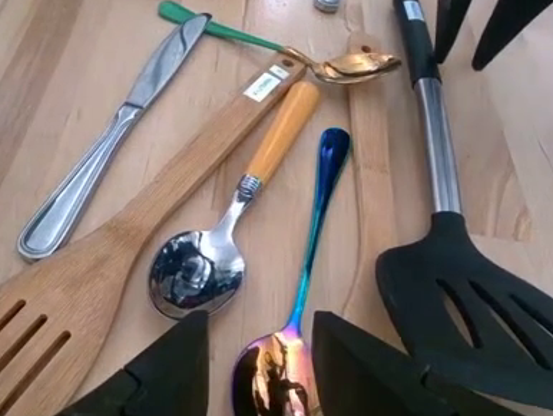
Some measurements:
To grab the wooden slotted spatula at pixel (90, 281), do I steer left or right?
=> Left
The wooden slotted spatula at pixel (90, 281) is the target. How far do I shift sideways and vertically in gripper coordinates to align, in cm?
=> Left: 6.8 cm, then down: 2.5 cm
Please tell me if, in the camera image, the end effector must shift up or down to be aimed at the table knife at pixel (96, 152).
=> Up
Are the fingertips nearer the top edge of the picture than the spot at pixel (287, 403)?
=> Yes
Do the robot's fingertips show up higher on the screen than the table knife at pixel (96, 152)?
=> No
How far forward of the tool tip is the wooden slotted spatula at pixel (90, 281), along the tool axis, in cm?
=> 9.0 cm
